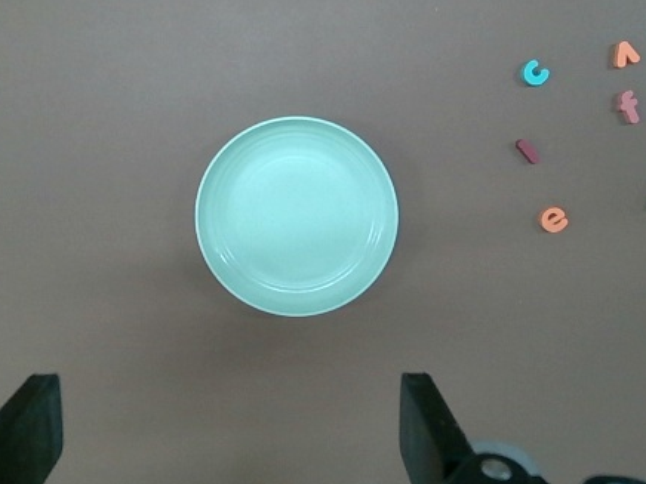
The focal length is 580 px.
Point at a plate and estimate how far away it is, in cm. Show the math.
Pixel: (295, 206)
Endpoints: (196, 216), (397, 216)
Span in the image = 397 - 196 = 201 px
Physical span ≈ 19.6 cm
Distance from the camera = focal length × physical span / span in the image = 580 × 19.6 / 201 = 56.6 cm
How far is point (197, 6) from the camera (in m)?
0.57
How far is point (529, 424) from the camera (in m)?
0.60
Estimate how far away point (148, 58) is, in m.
0.57
